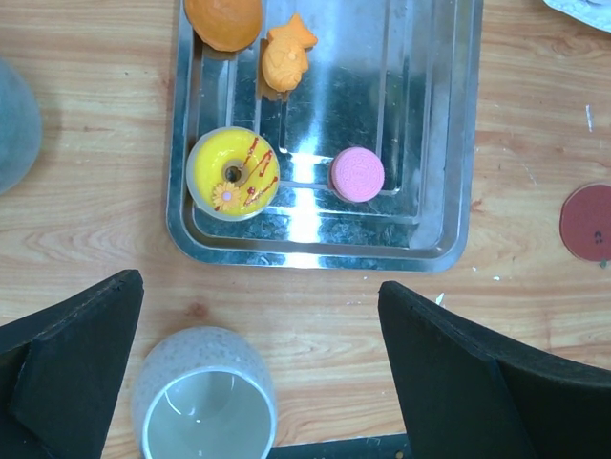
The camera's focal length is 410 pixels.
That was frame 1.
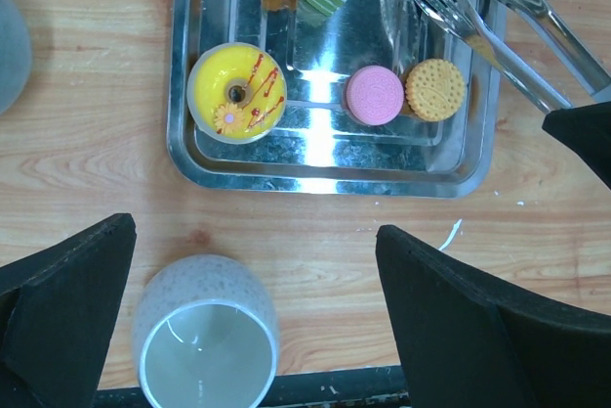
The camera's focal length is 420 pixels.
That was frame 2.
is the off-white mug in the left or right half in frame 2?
Left.

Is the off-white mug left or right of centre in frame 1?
Left.

